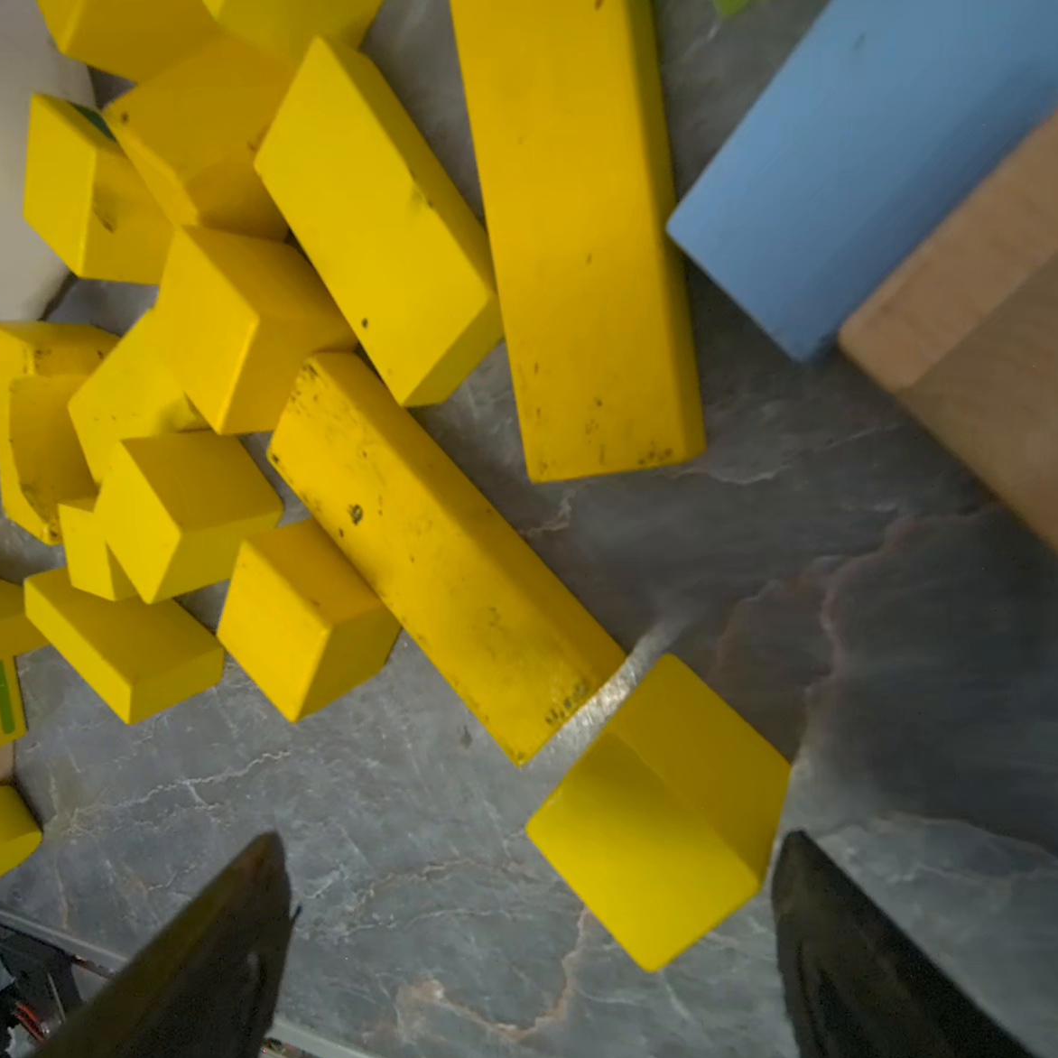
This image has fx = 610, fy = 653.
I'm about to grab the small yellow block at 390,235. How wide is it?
32 millimeters
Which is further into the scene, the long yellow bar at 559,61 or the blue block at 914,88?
the long yellow bar
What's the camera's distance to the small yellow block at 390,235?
116 millimeters
